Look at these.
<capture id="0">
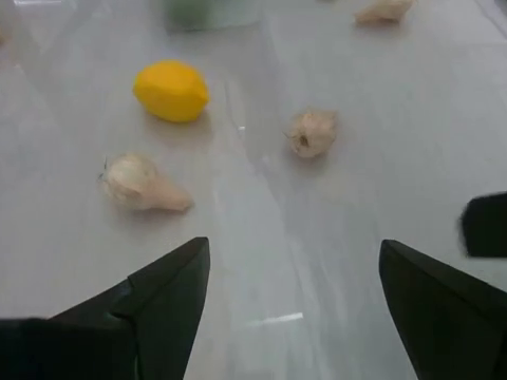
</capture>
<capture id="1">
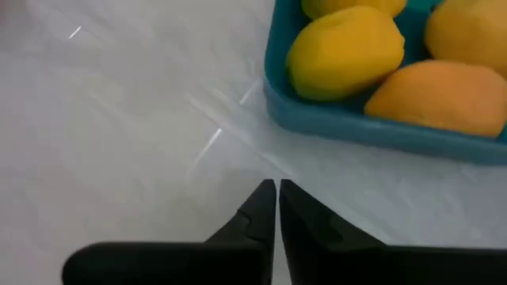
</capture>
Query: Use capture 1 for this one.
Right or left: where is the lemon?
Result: right
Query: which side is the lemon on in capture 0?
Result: left
